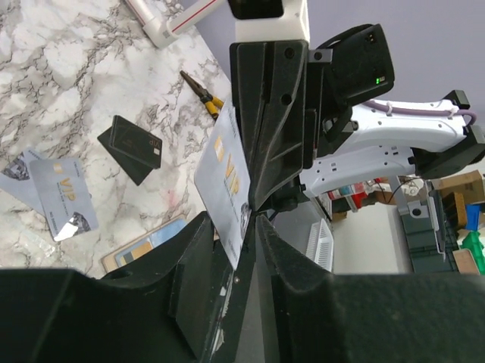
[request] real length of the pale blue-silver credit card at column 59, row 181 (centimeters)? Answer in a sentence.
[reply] From one end to the other, the pale blue-silver credit card at column 59, row 181 is roughly 8.9 centimeters.
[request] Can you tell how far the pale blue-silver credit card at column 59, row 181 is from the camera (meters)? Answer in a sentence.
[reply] The pale blue-silver credit card at column 59, row 181 is at a depth of 0.331 meters.
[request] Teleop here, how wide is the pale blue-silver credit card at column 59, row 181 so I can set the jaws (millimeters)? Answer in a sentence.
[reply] To grasp the pale blue-silver credit card at column 59, row 181, the gripper must open about 51 millimeters.
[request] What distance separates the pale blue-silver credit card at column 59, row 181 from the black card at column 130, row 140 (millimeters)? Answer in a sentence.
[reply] From the pale blue-silver credit card at column 59, row 181 to the black card at column 130, row 140 it is 126 millimeters.
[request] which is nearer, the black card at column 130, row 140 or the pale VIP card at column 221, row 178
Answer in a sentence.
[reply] Between the black card at column 130, row 140 and the pale VIP card at column 221, row 178, the one more in the foreground is the pale VIP card.
